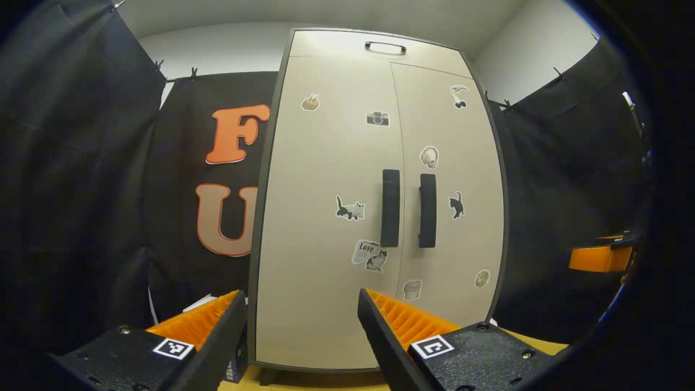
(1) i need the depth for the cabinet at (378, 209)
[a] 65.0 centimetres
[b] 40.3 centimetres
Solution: b
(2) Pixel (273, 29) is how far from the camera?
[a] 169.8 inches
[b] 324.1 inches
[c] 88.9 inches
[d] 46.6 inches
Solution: d
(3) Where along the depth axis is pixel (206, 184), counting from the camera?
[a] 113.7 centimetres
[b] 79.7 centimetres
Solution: b
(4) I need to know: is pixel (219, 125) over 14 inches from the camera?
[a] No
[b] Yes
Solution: b
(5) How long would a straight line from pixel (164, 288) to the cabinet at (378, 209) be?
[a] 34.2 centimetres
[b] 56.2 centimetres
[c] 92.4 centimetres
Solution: c
